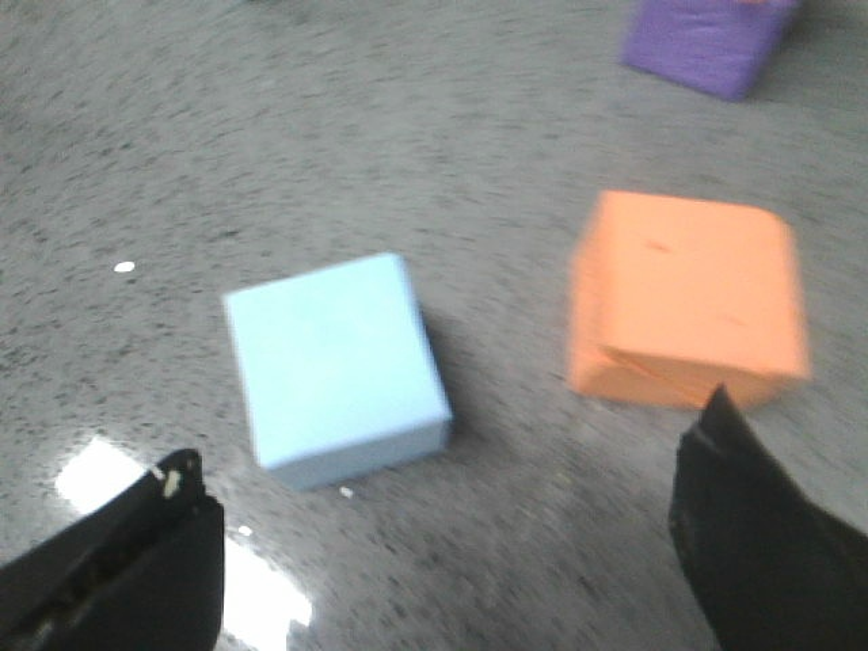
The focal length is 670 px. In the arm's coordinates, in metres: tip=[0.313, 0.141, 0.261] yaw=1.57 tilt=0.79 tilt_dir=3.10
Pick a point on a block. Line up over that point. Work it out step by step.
Block: pixel (345, 396)
Going straight down, the gripper lands at: (432, 560)
Offset right in the picture ≈ -0.027 m
Offset up in the picture ≈ 0.043 m
Picture right, in the arm's axes = (cos(yaw), sin(yaw)) = (cos(1.57), sin(1.57)) = (0.001, 1.000)
Picture up, in the arm's axes = (-sin(yaw), cos(yaw)) = (-1.000, 0.001)
Move = offset right * picture right + offset up * picture up = -0.027 * (0.001, 1.000) + 0.043 * (-1.000, 0.001) = (-0.043, -0.027) m
New position = tip + move = (0.313, 0.141) + (-0.043, -0.027) = (0.270, 0.114) m
Distance to move = sqrt((-0.043)^2 + (-0.027)^2) = 0.051 m
Lined up before moving (within 0.02 m)? 0.051 >= 0.02, so no
